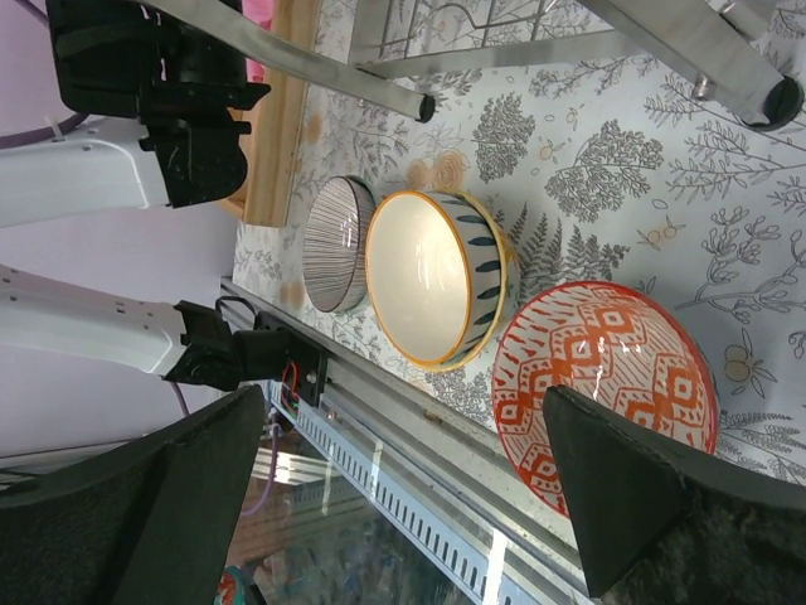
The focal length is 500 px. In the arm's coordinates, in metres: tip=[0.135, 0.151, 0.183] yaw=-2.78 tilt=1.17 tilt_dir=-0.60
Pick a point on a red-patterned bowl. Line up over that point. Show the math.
Red-patterned bowl: pixel (595, 337)
Where the gripper would land: (662, 342)
Offset right in the image ≈ -0.038 m
Offset up in the image ≈ 0.001 m
Image right, in the arm's axes = (cos(yaw), sin(yaw)) = (cos(-2.78), sin(-2.78)) = (-0.935, -0.354)
Image up, in the arm's axes = (-sin(yaw), cos(yaw)) = (0.354, -0.935)
Move = offset right × image right + offset up × image up = -0.038 × (-0.935, -0.354) + 0.001 × (0.354, -0.935) = (0.036, 0.013) m
Target = tip + move = (0.135, 0.151) + (0.036, 0.013) = (0.171, 0.164) m
Length of the move = √(0.036² + 0.013²) = 0.038 m
Already lined up (within 0.02 m)? 0.038 ≥ 0.02, so no
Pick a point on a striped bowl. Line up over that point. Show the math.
Striped bowl: pixel (343, 208)
Where the gripper would land: (662, 342)
Offset right in the image ≈ -0.274 m
Offset up in the image ≈ 0.104 m
Image right, in the arm's axes = (cos(yaw), sin(yaw)) = (cos(-2.78), sin(-2.78)) = (-0.935, -0.354)
Image up, in the arm's axes = (-sin(yaw), cos(yaw)) = (0.354, -0.935)
Move = offset right × image right + offset up × image up = -0.274 × (-0.935, -0.354) + 0.104 × (0.354, -0.935) = (0.293, 0.000) m
Target = tip + move = (0.135, 0.151) + (0.293, 0.000) = (0.428, 0.151) m
Length of the move = √(0.293² + 0.000²) = 0.293 m
Already lined up (within 0.02 m)? 0.293 ≥ 0.02, so no
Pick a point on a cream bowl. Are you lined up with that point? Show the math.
Cream bowl: pixel (432, 248)
Where the gripper would land: (662, 342)
Offset right in the image ≈ -0.144 m
Offset up in the image ≈ 0.057 m
Image right, in the arm's axes = (cos(yaw), sin(yaw)) = (cos(-2.78), sin(-2.78)) = (-0.935, -0.354)
Image up, in the arm's axes = (-sin(yaw), cos(yaw)) = (0.354, -0.935)
Move = offset right × image right + offset up × image up = -0.144 × (-0.935, -0.354) + 0.057 × (0.354, -0.935) = (0.155, -0.002) m
Target = tip + move = (0.135, 0.151) + (0.155, -0.002) = (0.290, 0.149) m
Length of the move = √(0.155² + (-0.002)²) = 0.155 m
Lined up (within 0.02 m)? 0.155 ≥ 0.02, so no
